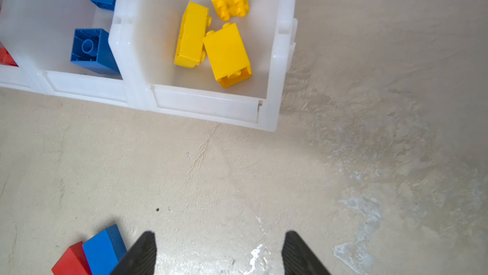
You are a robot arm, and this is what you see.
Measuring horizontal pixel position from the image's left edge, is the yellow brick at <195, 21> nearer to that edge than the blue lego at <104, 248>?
no

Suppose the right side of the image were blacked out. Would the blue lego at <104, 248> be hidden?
no

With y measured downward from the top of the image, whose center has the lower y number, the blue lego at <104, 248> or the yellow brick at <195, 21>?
the yellow brick

